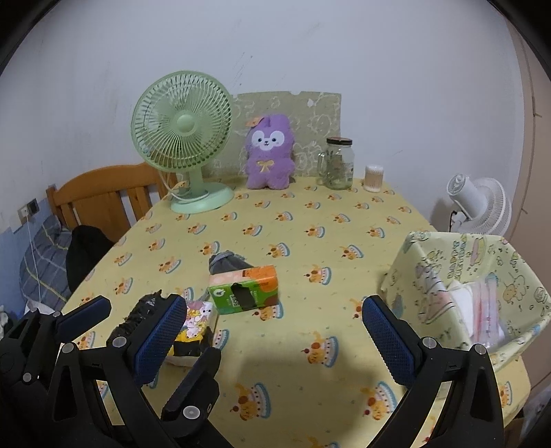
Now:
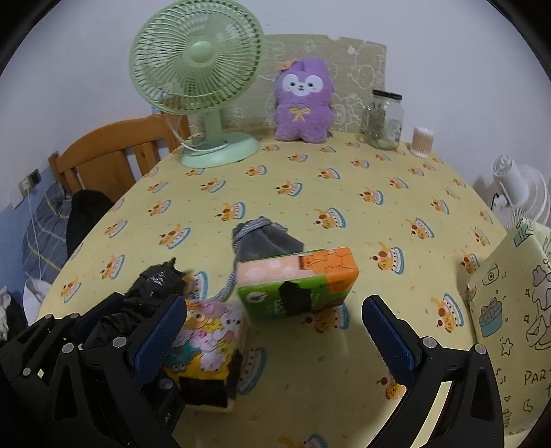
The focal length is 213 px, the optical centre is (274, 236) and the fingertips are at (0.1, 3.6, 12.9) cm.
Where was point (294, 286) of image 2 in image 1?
[239, 286]
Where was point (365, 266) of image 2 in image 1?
[299, 280]
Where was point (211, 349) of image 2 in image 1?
[193, 326]
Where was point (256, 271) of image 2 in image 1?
[219, 278]
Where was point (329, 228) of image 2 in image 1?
[276, 257]
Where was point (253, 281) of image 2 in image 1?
[217, 283]
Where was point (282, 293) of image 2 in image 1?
[233, 290]
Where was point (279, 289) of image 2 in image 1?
[231, 288]
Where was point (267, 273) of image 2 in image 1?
[224, 279]
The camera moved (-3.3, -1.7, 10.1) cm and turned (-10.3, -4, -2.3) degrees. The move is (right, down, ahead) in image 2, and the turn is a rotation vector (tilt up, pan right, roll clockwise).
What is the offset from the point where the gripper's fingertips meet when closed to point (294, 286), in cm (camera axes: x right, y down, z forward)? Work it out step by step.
Same point in image 1: (239, 286)
Lens distortion: small
Corrected for the turn = (239, 286) rotated by (10.3, 4, 2.3) degrees = (254, 245)
Shift in y = 245 - 286 = -41 px
Pixels from centre = 245 - 236 = 9 px
Depth = (focal length * move down - pixels from centre * move ahead) / shift = (213 * (-1.7) - 9 * 10.1) / (-41) = (-362.1 - 90.9) / (-41) = -453 / (-41) = 11.0 cm
Right of the camera = (x - centre x) * depth / focal length = (294 - 274) * 11.0 / 213 = 1.0 cm
Down from the camera = (y - centre y) * depth / focal length = (286 - 236) * 11.0 / 213 = 2.6 cm
From the fingertips = (right, down, depth) - fingertips = (1.0, 2.6, 11.0) - (0.1, 3.6, 12.9) = (0.9, -1.0, -1.9) cm
Would the fingertips close on that exact spot? maybe
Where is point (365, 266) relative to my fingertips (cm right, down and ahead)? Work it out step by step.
Same point in image 1: (299, 280)
Lens distortion: too large to triangulate
Depth ~ 18.3 cm
Right of the camera ~ 8.5 cm
Down from the camera ~ 2.8 cm
From the fingertips = (right, down, depth) - fingertips = (8.5, 2.8, 18.3) - (0.1, 3.6, 12.9) = (8.4, -0.8, 5.4) cm
Would the fingertips close on that exact spot? no
